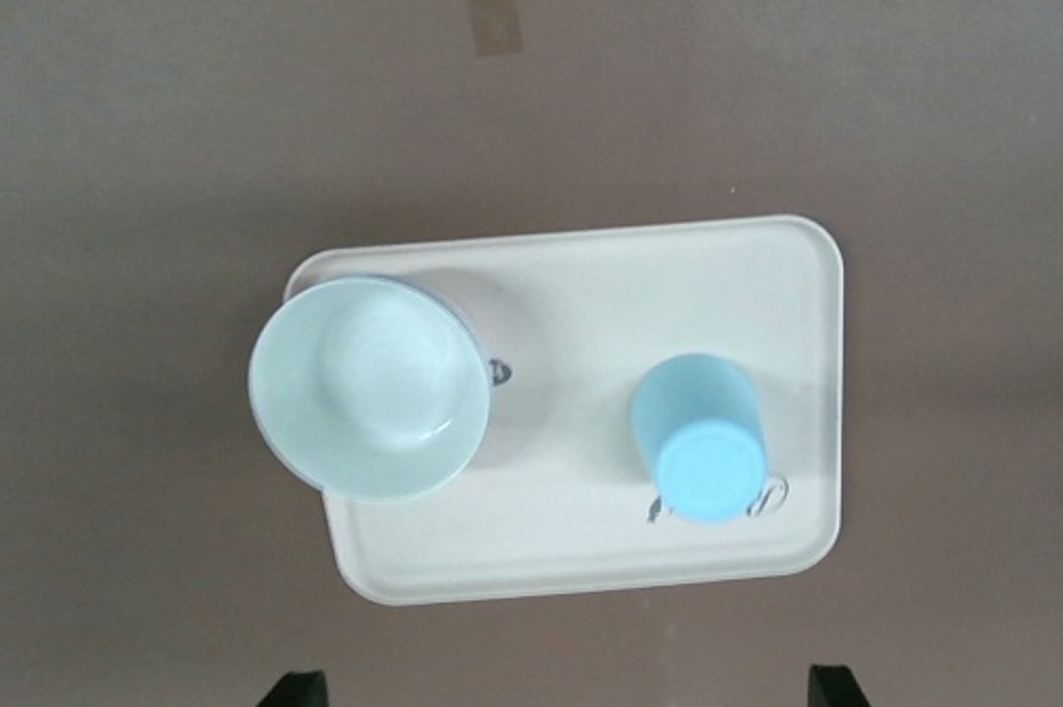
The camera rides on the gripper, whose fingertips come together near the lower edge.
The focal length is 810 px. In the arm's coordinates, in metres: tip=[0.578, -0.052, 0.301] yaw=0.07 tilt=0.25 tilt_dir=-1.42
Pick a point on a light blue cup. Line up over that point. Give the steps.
Light blue cup: at (693, 404)
Going straight down, the gripper lands at: (592, 306)
Error right in the picture ≈ 0.051 m
Error up in the picture ≈ -0.037 m
Picture right, in the arm's axes = (cos(yaw), sin(yaw)) = (cos(0.07), sin(0.07)) = (0.998, 0.070)
Picture up, in the arm's axes = (-sin(yaw), cos(yaw)) = (-0.070, 0.998)
Move = error right × picture right + error up × picture up = 0.051 × (0.998, 0.070) + (-0.037) × (-0.070, 0.998) = (0.053, -0.033) m
Target = tip + move = (0.578, -0.052) + (0.053, -0.033) = (0.631, -0.085) m
Distance to move = √(0.053² + (-0.033)²) = 0.062 m
Lined up before the move (within 0.02 m)? 0.062 ≥ 0.02, so no
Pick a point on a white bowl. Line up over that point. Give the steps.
White bowl: at (369, 373)
Going straight down, the gripper lands at: (592, 306)
Error right in the picture ≈ -0.124 m
Error up in the picture ≈ -0.029 m
Picture right, in the arm's axes = (cos(yaw), sin(yaw)) = (cos(0.07), sin(0.07)) = (0.998, 0.070)
Picture up, in the arm's axes = (-sin(yaw), cos(yaw)) = (-0.070, 0.998)
Move = error right × picture right + error up × picture up = -0.124 × (0.998, 0.070) + (-0.029) × (-0.070, 0.998) = (-0.122, -0.038) m
Target = tip + move = (0.578, -0.052) + (-0.122, -0.038) = (0.456, -0.090) m
Distance to move = √((-0.122)² + (-0.038)²) = 0.128 m
Lined up before the move (within 0.02 m)? 0.128 ≥ 0.02, so no
